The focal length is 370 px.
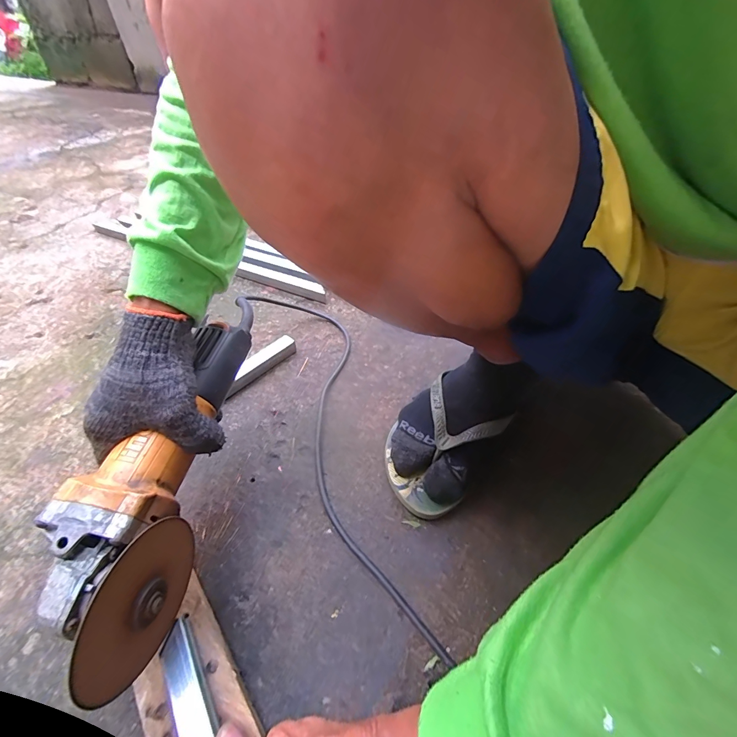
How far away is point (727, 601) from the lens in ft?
0.405

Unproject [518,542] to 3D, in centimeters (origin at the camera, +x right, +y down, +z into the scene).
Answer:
(14.1, 16.3, 34.2)

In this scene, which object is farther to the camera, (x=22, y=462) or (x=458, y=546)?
(x=22, y=462)

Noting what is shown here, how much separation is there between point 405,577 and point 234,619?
0.486 ft

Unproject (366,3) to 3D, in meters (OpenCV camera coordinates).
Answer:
(0.000, -0.086, 0.086)

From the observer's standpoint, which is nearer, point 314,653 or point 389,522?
point 314,653

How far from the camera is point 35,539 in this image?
0.354 m

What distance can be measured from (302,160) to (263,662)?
0.346 m

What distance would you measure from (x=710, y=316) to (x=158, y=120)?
0.447 metres

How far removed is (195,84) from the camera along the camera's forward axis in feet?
0.348

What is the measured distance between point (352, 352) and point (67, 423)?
36.8 centimetres

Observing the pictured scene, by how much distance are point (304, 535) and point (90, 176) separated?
1.251 m

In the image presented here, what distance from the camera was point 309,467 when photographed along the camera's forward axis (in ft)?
1.323

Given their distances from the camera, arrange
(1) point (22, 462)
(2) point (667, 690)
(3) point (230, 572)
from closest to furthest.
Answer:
(2) point (667, 690) → (3) point (230, 572) → (1) point (22, 462)

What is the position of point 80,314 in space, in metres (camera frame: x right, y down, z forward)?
(-0.478, -0.090, 0.607)

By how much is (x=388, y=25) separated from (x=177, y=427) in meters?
0.272

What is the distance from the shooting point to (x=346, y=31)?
8.9cm

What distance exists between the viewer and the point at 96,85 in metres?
2.029

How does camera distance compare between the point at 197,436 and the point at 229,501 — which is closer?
the point at 197,436

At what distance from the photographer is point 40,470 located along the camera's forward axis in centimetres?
40.4

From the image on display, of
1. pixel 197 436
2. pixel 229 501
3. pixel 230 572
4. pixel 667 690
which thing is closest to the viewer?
pixel 667 690

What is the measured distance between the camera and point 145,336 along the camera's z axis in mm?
276

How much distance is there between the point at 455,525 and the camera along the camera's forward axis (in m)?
0.353
